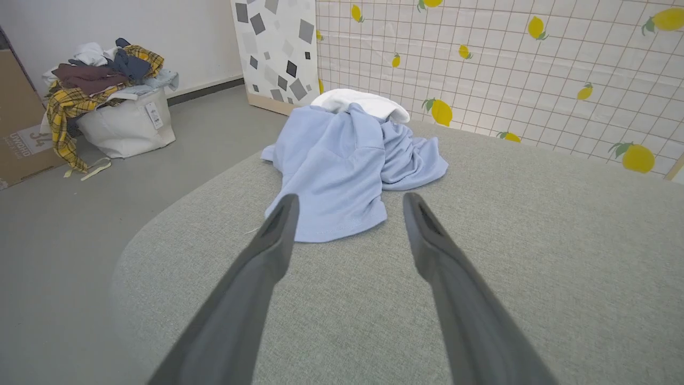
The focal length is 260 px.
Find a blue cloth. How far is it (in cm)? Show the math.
Pixel: (348, 154)
Endpoints: (283, 176), (447, 165)
Apparent size = √((447 − 283)² + (176 − 165)²) = 164 px
True size ≈ 21.0 cm
Distance from the camera = focal length × true size ÷ apparent size = 260 × 21.0 ÷ 164 = 33.3 cm
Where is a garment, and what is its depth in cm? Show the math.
Pixel: (91, 78)
Endpoints: (88, 94), (91, 66)
Apparent size = √((91 − 88)² + (94 − 66)²) = 28 px
True size ≈ 9.8 cm
Distance from the camera = focal length × true size ÷ apparent size = 260 × 9.8 ÷ 28 = 91.0 cm
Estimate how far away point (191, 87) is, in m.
1.634
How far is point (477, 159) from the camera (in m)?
0.381
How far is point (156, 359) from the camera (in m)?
0.195
